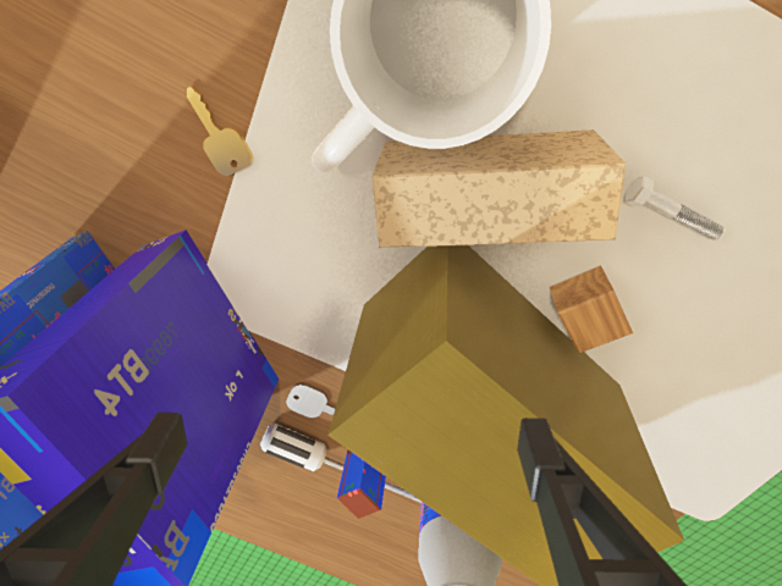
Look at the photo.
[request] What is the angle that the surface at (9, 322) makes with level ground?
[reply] 80°
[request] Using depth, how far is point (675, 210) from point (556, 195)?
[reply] 8.1 cm
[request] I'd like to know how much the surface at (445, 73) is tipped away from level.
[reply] 0°
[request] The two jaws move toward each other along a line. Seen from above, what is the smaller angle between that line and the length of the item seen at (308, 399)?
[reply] 25°
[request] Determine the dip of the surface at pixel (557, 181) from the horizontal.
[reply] 0°
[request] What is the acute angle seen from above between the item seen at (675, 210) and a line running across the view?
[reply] 25°
